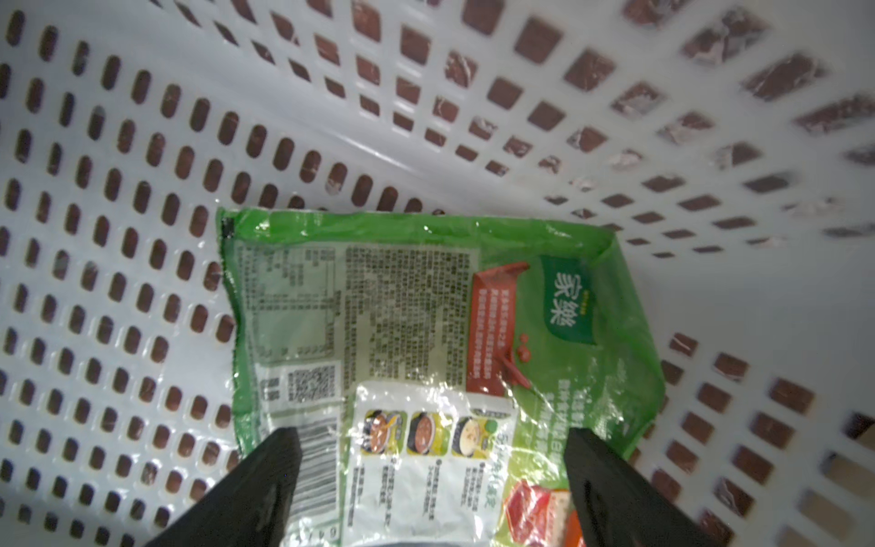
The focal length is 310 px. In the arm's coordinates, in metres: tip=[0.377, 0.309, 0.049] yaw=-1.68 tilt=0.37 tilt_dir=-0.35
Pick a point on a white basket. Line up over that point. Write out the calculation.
White basket: at (752, 260)
Spot straight below the gripper: (426, 406)
Offset right in the picture ≈ 0.085 m
Offset up in the picture ≈ 0.054 m
Picture right, in the arm's axes = (cos(yaw), sin(yaw)) = (cos(-1.68), sin(-1.68)) = (-0.109, -0.994)
Picture up, in the arm's axes = (-sin(yaw), cos(yaw)) = (0.994, -0.109)
Move = offset right · picture right + offset up · picture up = 0.085 · (-0.109, -0.994) + 0.054 · (0.994, -0.109) = (0.044, -0.090) m
Goal = tip + move = (0.377, 0.309) + (0.044, -0.090) = (0.421, 0.219) m
Length of the move = √(0.044² + (-0.090)²) = 0.100 m
Already lined up (within 0.02 m)? 0.100 ≥ 0.02, so no
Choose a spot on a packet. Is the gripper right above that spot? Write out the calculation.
Packet: at (435, 338)
Spot straight below the gripper: (426, 406)
Offset right in the picture ≈ 0.002 m
Offset up in the picture ≈ 0.024 m
Picture right, in the arm's axes = (cos(yaw), sin(yaw)) = (cos(-1.68), sin(-1.68)) = (-0.109, -0.994)
Picture up, in the arm's axes = (-sin(yaw), cos(yaw)) = (0.994, -0.109)
Move = offset right · picture right + offset up · picture up = 0.002 · (-0.109, -0.994) + 0.024 · (0.994, -0.109) = (0.024, -0.005) m
Goal = tip + move = (0.377, 0.309) + (0.024, -0.005) = (0.401, 0.304) m
Length of the move = √(0.024² + (-0.005)²) = 0.025 m
Lined up (within 0.02 m)? 0.025 ≥ 0.02, so no
